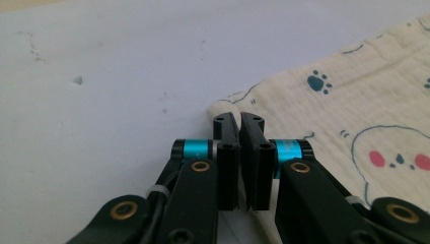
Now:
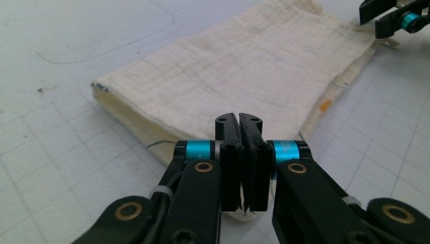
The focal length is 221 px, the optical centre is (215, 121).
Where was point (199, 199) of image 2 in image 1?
on the gripper
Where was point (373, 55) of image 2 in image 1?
out of view
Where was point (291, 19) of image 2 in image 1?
out of view
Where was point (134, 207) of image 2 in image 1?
on the gripper
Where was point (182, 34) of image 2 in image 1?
out of view
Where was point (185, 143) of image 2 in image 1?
on the gripper
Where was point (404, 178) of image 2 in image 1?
out of view
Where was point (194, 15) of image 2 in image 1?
out of view
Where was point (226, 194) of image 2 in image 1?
on the gripper
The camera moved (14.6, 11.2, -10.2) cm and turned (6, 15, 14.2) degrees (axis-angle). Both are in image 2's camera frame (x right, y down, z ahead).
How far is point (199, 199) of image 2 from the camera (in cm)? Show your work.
Same point in image 1: it moves with the camera, so can't triangulate
Depth ≈ 5.6 cm
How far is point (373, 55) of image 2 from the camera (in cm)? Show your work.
Same point in image 1: out of view, so can't triangulate
Depth ≈ 25.9 cm
